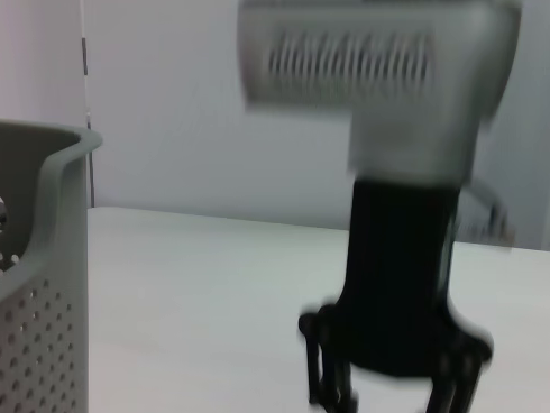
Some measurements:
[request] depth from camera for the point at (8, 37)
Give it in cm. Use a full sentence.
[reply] The distance between the lens and the point at (8, 37) is 67 cm.
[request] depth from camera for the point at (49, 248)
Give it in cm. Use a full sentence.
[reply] The distance between the lens and the point at (49, 248) is 27 cm.
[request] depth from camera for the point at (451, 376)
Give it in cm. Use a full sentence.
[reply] The distance between the lens and the point at (451, 376) is 28 cm.
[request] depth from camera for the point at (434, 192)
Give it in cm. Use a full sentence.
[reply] The distance between the lens and the point at (434, 192) is 25 cm.
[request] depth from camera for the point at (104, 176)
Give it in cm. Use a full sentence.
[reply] The distance between the lens and the point at (104, 176) is 86 cm.
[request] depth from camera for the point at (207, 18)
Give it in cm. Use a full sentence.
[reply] The distance between the lens and the point at (207, 18) is 78 cm.
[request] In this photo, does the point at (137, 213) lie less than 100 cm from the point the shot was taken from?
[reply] yes
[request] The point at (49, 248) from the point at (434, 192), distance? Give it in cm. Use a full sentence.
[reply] The distance of the point at (49, 248) from the point at (434, 192) is about 15 cm.
